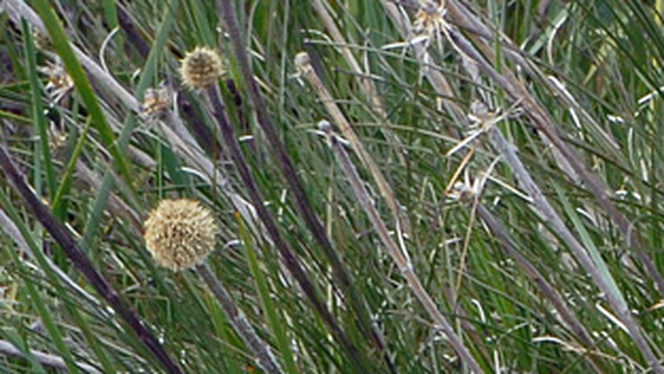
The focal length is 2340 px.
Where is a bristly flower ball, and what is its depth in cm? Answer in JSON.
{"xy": [181, 234], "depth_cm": 91.9}
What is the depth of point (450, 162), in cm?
119.3
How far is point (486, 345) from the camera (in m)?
1.099
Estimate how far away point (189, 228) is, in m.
0.919
